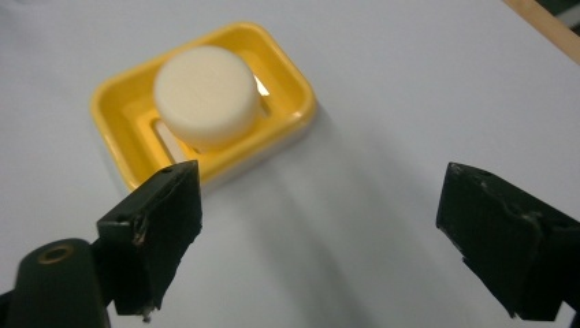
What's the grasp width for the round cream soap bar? roughly 6.1 cm
